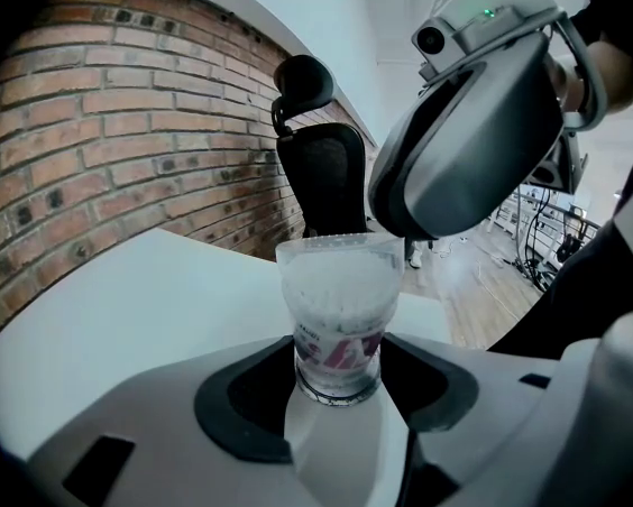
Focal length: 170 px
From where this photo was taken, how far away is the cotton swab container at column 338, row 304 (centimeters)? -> 7.6
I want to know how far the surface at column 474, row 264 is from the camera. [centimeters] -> 147.9
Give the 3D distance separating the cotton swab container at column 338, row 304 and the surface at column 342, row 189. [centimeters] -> 46.7
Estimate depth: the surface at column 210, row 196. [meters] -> 0.498
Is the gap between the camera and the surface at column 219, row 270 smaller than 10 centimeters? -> No.
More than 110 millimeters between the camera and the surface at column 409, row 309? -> Yes.
